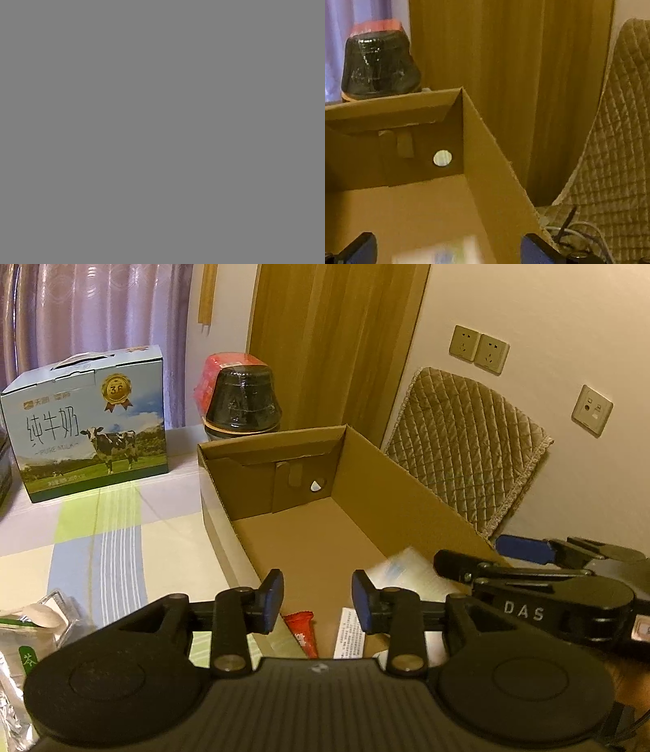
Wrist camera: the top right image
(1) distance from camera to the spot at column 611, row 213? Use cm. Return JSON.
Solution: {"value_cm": 73.3}
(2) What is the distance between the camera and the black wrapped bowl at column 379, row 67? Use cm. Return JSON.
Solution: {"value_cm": 45.4}
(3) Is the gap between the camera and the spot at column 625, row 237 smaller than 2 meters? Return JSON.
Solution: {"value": true}
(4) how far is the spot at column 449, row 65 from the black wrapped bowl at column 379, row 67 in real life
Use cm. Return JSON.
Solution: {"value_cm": 27.5}
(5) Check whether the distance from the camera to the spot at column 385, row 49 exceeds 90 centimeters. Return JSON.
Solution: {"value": false}
